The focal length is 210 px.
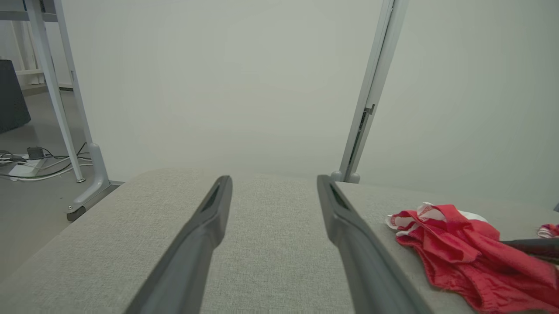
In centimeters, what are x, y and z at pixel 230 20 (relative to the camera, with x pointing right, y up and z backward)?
(-14.3, 43.0, -61.5)

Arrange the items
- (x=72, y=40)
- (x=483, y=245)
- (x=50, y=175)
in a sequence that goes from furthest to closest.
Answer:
(x=50, y=175)
(x=72, y=40)
(x=483, y=245)

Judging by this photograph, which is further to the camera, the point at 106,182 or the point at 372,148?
the point at 106,182

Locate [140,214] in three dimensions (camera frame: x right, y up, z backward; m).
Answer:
(-0.216, -0.075, -0.328)

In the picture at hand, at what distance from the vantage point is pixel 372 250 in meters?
0.06

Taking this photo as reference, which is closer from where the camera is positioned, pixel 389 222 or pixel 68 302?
pixel 68 302

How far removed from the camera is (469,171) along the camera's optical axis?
807mm

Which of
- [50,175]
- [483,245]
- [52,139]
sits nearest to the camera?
[483,245]

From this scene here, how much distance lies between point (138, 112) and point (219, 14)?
0.43 m

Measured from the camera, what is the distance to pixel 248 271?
251mm

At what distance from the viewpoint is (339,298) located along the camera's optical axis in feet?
0.76

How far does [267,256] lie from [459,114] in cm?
83.3

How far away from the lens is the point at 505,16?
1.937 ft

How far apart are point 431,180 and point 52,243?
1065 mm

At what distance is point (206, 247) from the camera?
7.3 centimetres

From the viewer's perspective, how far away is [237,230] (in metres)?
0.31

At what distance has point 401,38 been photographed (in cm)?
63.4

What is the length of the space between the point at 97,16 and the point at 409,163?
1.13 meters

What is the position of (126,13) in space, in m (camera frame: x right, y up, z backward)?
(-0.443, 0.443, -0.591)

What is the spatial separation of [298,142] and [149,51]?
56.5cm

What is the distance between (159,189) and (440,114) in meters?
0.87

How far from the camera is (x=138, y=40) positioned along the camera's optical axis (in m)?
0.63

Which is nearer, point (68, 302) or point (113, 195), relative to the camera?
point (68, 302)
